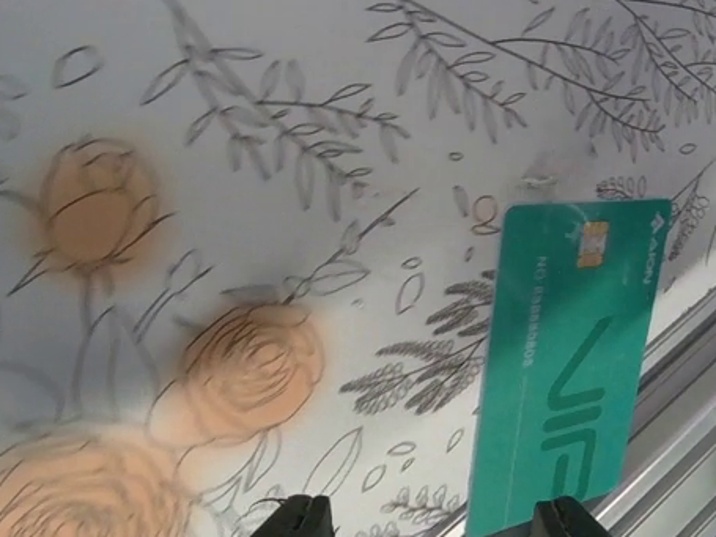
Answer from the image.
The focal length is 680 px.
> Would you say the card seen at (x=568, y=359) or the point at (x=87, y=455) is farther from the camera? Use a full sentence.
From the camera's viewpoint, the farther of the card seen at (x=568, y=359) and the point at (x=87, y=455) is the card seen at (x=568, y=359).
> Roughly how far is the card seen at (x=568, y=359) from the point at (x=162, y=446) in the actual scene? In millimeters, please. Use a full sentence.
The point at (x=162, y=446) lies at a distance from the card seen at (x=568, y=359) of about 97 mm.
> Depth reading at the point at (x=361, y=288)? In millimeters, please. Use a full sentence.
The point at (x=361, y=288) has a depth from the camera of 133 mm.
> Would you say the point at (x=304, y=441) or the point at (x=282, y=101) is farther from the camera? Use a full sentence.
As for the point at (x=304, y=441) and the point at (x=282, y=101), the farther away is the point at (x=304, y=441).
